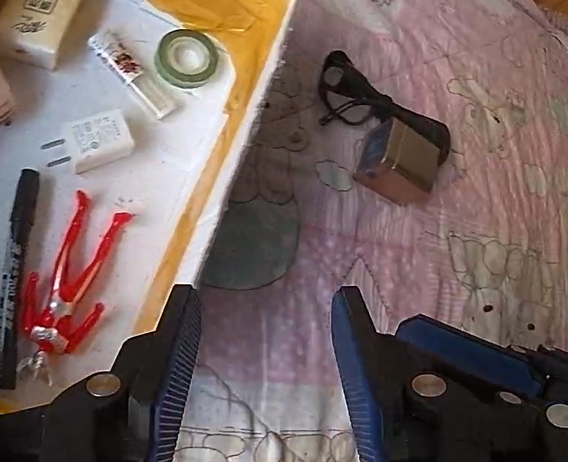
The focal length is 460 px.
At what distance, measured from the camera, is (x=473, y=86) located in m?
0.49

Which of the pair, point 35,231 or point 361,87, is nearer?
point 35,231

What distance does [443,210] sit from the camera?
41.9cm

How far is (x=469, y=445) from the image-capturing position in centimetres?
6.8

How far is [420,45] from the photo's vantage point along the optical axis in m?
0.46

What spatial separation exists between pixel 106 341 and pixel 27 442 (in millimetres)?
210

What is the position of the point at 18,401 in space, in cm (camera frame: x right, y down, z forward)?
(-15.6, 10.7, 22.8)

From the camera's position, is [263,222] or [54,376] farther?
[263,222]

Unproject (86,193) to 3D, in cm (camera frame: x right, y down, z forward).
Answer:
(-12.6, -2.2, 27.2)

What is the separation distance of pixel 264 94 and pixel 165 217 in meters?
0.13

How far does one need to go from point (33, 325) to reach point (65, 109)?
145mm

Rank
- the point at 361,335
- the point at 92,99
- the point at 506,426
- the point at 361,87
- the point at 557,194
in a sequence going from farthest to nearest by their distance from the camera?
the point at 557,194 → the point at 361,87 → the point at 92,99 → the point at 361,335 → the point at 506,426

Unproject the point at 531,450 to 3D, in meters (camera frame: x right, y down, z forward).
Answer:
(0.045, 0.042, 0.069)

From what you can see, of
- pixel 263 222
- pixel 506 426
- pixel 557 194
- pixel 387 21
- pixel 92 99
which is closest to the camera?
pixel 506 426

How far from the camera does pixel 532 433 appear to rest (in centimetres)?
7.2

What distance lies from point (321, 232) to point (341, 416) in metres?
0.14

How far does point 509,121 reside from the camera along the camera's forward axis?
51.1 centimetres

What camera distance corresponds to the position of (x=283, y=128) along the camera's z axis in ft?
1.17

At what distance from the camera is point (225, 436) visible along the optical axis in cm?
28.5

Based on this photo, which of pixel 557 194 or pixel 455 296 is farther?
pixel 557 194

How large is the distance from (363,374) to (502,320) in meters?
0.40

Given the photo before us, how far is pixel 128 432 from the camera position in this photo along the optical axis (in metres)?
0.07

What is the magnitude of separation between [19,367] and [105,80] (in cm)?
20.2
